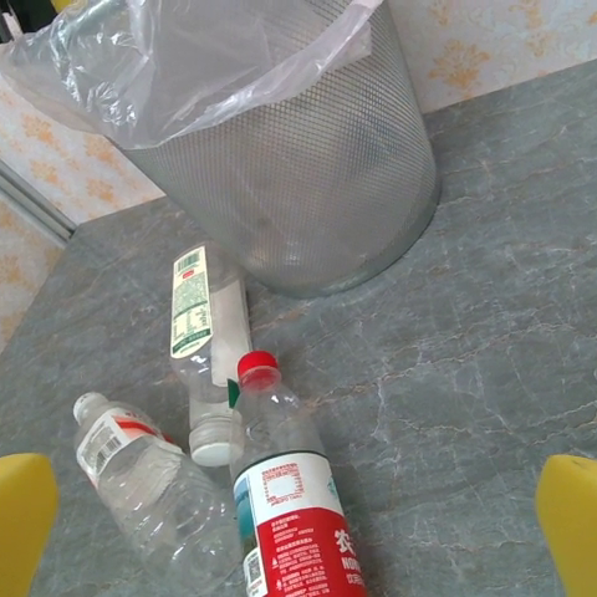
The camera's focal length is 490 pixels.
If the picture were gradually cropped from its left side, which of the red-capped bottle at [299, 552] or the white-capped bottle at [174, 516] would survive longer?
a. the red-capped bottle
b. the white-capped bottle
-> a.
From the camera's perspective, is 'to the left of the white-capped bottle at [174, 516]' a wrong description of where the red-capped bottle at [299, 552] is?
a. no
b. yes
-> b.
